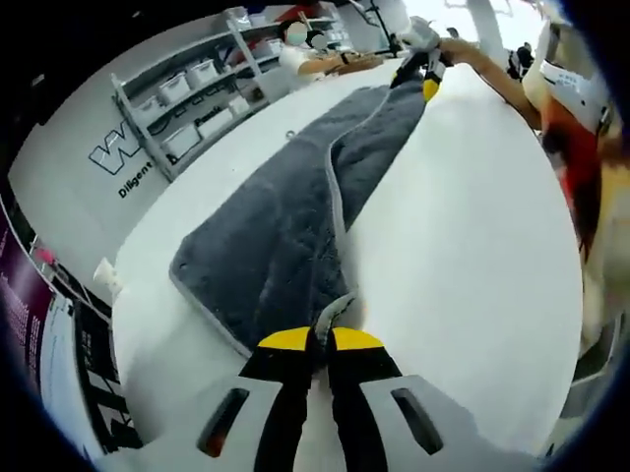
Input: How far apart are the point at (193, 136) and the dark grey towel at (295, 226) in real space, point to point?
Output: 91.7 inches.
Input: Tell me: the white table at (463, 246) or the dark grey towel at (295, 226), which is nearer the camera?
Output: The white table.
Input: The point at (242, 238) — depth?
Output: 9.0 inches.
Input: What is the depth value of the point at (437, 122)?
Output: 10.4 inches.
